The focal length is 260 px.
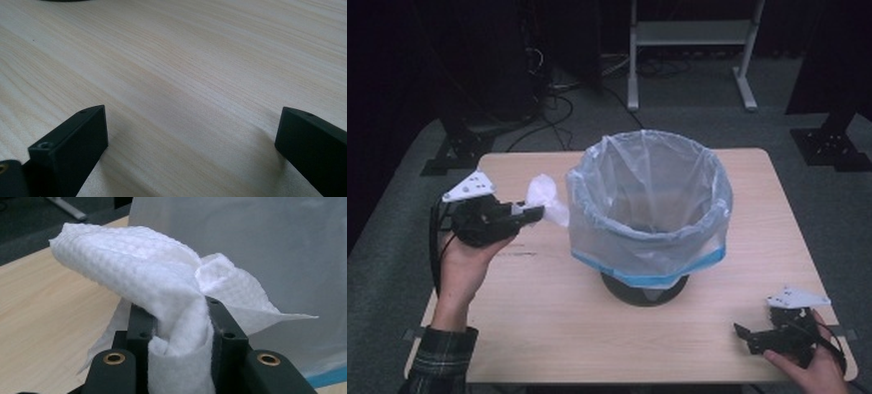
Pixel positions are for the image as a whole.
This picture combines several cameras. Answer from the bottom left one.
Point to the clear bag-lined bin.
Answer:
(287, 245)

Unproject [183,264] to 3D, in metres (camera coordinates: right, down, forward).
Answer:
(0.004, -0.014, 0.124)

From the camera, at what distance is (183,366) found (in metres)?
0.073

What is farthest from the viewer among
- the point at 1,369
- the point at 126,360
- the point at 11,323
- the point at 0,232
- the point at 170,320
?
the point at 0,232

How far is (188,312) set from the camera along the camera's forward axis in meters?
0.088

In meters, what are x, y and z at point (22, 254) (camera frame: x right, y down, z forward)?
(-0.891, -0.240, 1.482)

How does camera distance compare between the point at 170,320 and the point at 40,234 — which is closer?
the point at 170,320

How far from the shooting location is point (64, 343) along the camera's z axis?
0.335m

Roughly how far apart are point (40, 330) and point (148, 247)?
290mm

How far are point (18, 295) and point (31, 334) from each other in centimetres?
8.6

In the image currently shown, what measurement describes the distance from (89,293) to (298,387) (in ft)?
1.255

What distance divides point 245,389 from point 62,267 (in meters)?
0.431

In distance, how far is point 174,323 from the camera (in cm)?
9.0

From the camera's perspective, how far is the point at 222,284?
0.419 ft

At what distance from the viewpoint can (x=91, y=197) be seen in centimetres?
213.8

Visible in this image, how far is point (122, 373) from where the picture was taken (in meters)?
0.064

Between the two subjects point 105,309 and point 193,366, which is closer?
point 193,366

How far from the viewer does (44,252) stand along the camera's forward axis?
1.538 ft
